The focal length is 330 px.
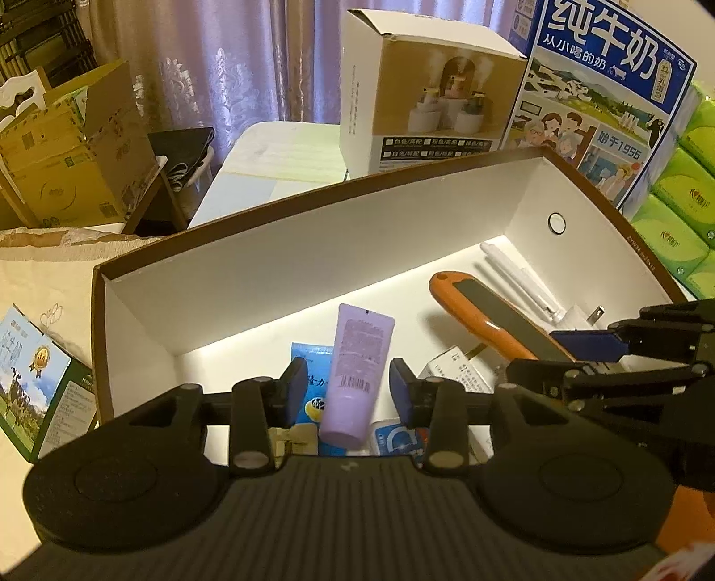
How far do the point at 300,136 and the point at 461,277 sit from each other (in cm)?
30.7

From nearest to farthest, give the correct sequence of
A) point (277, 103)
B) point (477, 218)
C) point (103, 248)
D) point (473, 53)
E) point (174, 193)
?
point (473, 53)
point (477, 218)
point (103, 248)
point (174, 193)
point (277, 103)

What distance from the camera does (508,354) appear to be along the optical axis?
0.170 meters

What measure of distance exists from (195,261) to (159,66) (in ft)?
4.641

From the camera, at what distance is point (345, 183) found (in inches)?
7.04

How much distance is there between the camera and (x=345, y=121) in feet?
1.095

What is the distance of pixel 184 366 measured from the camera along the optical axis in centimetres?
22.7

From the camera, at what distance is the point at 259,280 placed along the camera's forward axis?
20.7 centimetres

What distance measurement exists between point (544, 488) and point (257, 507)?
0.052m

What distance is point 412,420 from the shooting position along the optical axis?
3.95 inches

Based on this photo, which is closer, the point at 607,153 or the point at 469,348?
the point at 469,348

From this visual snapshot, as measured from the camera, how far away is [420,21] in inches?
8.34

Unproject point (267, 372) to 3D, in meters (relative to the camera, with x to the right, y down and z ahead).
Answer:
(-0.059, 0.065, 0.232)

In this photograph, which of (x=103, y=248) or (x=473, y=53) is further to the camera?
(x=103, y=248)

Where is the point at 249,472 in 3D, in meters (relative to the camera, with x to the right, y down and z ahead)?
(-0.020, 0.038, 0.057)

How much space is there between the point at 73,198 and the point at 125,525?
988 millimetres

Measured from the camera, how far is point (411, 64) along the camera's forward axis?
204 mm

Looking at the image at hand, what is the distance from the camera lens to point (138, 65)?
0.972 meters

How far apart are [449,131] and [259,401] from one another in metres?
0.264

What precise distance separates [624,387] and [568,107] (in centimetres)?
33.7

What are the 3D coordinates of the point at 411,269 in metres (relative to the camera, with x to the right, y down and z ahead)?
(0.054, -0.012, 0.288)

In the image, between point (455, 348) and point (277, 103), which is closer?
point (455, 348)

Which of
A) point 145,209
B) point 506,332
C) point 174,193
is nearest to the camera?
point 506,332
